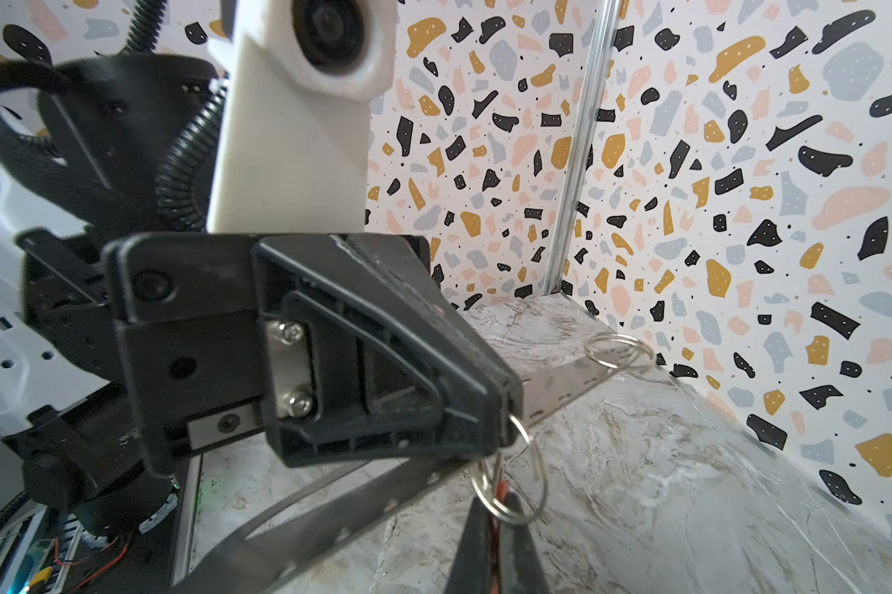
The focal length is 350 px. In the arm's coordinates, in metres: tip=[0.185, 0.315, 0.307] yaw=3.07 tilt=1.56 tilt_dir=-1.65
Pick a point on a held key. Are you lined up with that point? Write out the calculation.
Held key: pixel (496, 517)
Spot straight below the gripper: (491, 512)
Error right in the image ≈ 0.001 m
Error up in the image ≈ -0.009 m
Image right, in the arm's axes = (cos(yaw), sin(yaw)) = (cos(3.07), sin(3.07)) = (-0.997, 0.072)
Image up, in the arm's axes = (-sin(yaw), cos(yaw)) = (-0.072, -0.997)
Move = error right × image right + error up × image up = 0.001 × (-0.997, 0.072) + (-0.009) × (-0.072, -0.997) = (0.000, 0.009) m
Target = tip + move = (0.185, 0.315) + (0.000, 0.009) = (0.185, 0.324) m
Distance to move = √(0.000² + 0.009²) = 0.009 m
Lined up (within 0.02 m)? 0.009 < 0.02, so yes
